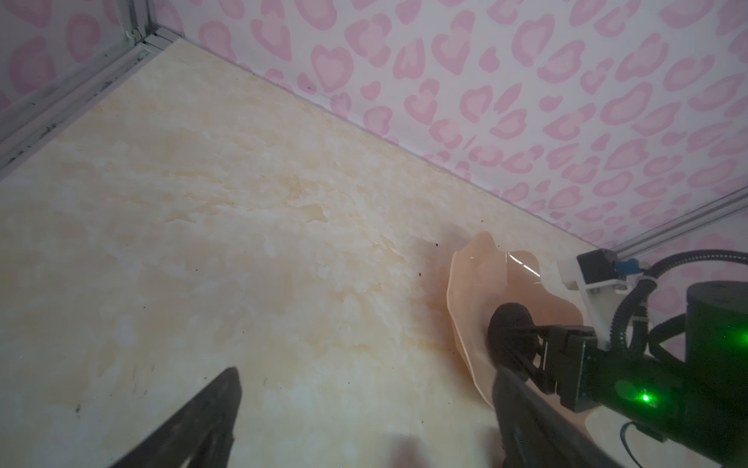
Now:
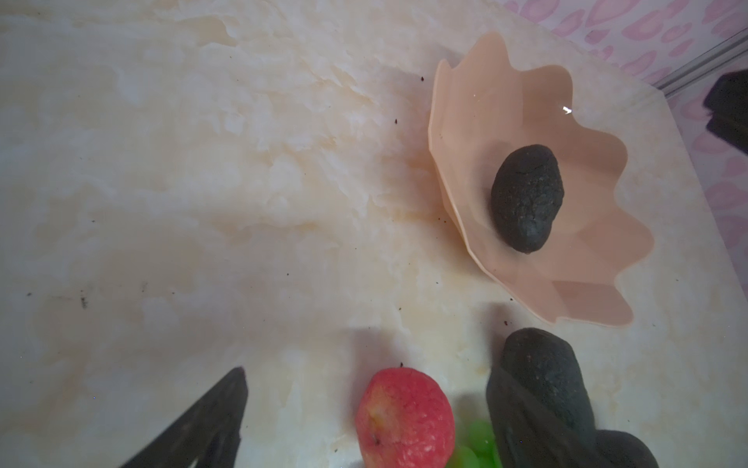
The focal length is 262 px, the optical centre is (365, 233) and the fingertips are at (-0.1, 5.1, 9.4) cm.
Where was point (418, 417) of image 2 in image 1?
out of view
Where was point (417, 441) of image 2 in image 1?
out of view
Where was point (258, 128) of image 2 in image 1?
[336, 276]
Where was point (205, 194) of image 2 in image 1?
[304, 318]
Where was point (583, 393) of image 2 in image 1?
out of view
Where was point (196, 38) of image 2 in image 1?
[306, 217]
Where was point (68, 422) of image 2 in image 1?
out of view
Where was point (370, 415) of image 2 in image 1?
out of view
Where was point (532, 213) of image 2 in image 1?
[516, 354]
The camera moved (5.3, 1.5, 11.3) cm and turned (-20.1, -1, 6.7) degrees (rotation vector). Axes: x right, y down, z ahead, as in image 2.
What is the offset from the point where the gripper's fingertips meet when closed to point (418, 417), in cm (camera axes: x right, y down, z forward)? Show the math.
In image 1: out of view, so can't triangulate
Estimated depth ~ 14.3 cm
Right of the camera ~ 2.9 cm
Down from the camera ~ 9.4 cm
From the fingertips = (right, down, depth) - fingertips = (2.9, 9.4, 14.3) - (-0.1, 5.1, 9.4) = (3.0, 4.3, 4.9) cm
Would closing now pinch that exact spot? no
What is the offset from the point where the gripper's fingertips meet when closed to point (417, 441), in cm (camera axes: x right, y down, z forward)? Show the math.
In image 1: out of view, so can't triangulate
Estimated depth ~ 13.9 cm
Right of the camera ~ 2.8 cm
Down from the camera ~ 10.3 cm
From the fingertips = (right, down, depth) - fingertips = (2.8, 10.3, 13.9) - (-0.1, 5.1, 9.4) = (2.9, 5.2, 4.5) cm
Would closing now pinch that exact spot? no
